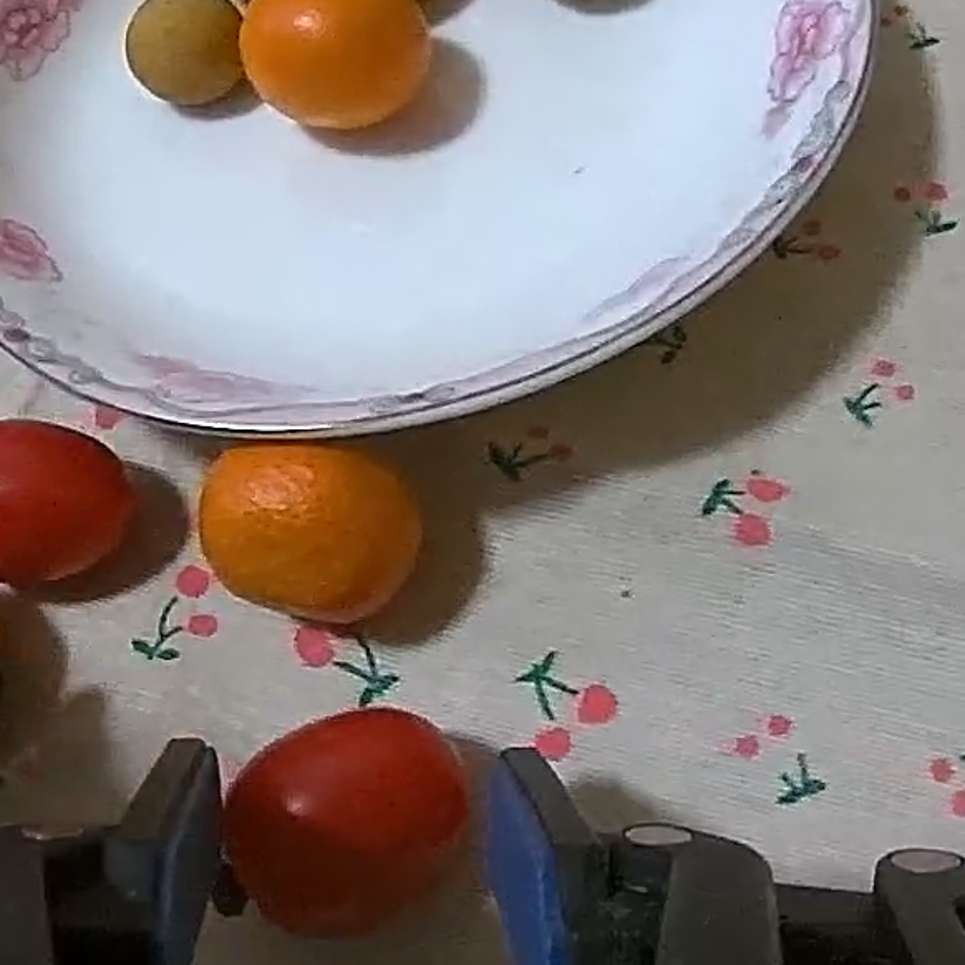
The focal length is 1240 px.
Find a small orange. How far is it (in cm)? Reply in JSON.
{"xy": [332, 42], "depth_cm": 21.5}
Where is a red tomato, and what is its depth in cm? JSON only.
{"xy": [19, 498], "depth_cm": 20.0}
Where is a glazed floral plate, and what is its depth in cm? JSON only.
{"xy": [589, 161], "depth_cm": 22.0}
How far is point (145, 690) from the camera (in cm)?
20.5
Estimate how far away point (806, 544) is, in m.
0.186
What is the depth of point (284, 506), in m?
0.180
